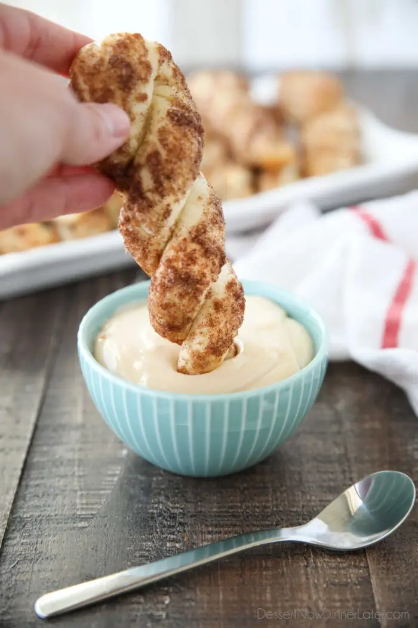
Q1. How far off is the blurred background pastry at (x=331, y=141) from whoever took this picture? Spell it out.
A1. Seventy-four centimetres

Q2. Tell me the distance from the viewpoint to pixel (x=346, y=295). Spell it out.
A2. Fifty-five centimetres

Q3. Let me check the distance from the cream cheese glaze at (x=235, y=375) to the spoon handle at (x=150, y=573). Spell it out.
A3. Eight centimetres

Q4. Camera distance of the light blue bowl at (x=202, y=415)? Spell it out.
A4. Forty-one centimetres

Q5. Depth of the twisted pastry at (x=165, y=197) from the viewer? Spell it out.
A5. Thirty-nine centimetres

